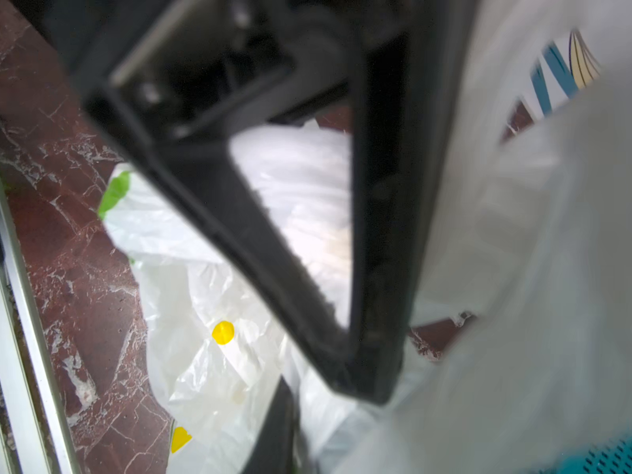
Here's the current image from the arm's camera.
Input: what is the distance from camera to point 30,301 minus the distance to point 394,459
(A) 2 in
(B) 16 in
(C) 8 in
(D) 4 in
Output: C
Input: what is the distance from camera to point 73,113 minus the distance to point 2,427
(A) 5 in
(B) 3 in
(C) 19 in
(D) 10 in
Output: B
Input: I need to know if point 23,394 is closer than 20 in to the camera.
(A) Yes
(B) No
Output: A
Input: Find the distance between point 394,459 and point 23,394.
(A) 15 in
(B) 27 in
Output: A
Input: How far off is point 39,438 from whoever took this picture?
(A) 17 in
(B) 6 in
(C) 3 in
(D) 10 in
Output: D
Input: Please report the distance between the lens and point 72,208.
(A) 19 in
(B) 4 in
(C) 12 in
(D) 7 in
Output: C
